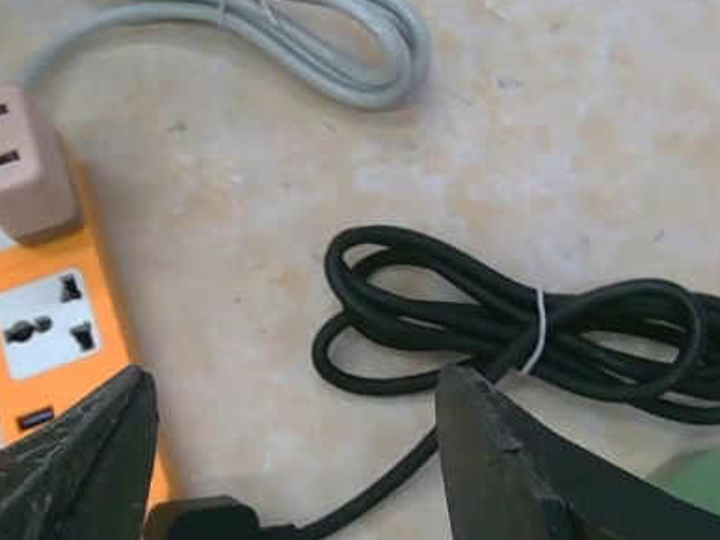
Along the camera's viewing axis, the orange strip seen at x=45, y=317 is 281mm out.
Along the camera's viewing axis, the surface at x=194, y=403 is 304mm out.
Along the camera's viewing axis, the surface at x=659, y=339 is 311mm out.
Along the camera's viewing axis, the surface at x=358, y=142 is 344mm out.
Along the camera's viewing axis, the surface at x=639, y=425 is 310mm out.
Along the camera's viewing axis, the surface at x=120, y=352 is 279mm out.
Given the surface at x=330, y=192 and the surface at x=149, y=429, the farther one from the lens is the surface at x=330, y=192.
